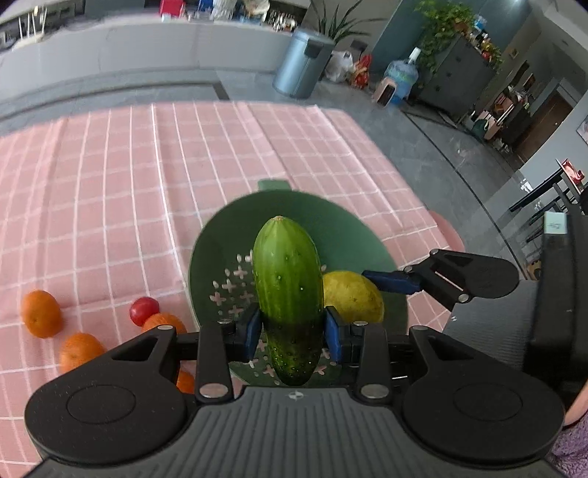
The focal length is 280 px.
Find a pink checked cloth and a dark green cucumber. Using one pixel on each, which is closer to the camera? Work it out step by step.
Pink checked cloth: pixel (109, 198), depth ≈ 26.4 cm
Dark green cucumber: pixel (286, 264), depth ≈ 11.5 cm
Depths: 11.5 < 26.4
Answer: dark green cucumber
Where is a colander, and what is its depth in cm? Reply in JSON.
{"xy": [221, 284], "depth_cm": 25.9}
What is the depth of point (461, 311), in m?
0.144
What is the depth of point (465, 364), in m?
0.063
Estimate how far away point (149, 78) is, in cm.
109.9
